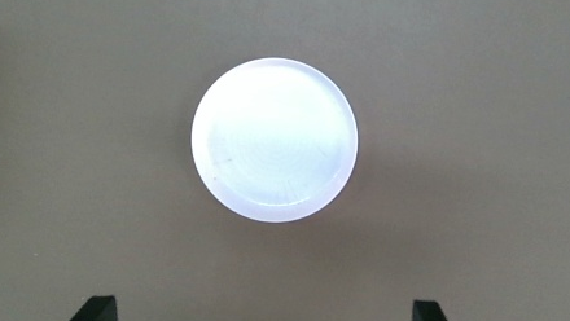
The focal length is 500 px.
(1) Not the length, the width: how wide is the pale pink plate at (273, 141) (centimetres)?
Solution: 18.7 centimetres
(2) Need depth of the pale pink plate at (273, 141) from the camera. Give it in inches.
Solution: 22.6 inches
